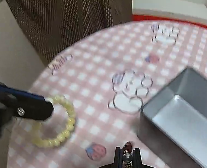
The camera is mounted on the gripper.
Which sits further from the lens, point x=47, y=130 or point x=58, y=92? Return JSON. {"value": "point x=58, y=92"}
Need depth of point x=11, y=76 from the camera. I need it in cm. Return JSON. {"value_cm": 78.9}
For the log: distance between point x=47, y=130 and point x=11, y=76? I need it in cm. Return JSON. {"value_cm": 69.6}
Say the depth of point x=124, y=129. I need it in cm. Return JSON. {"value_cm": 21.8}
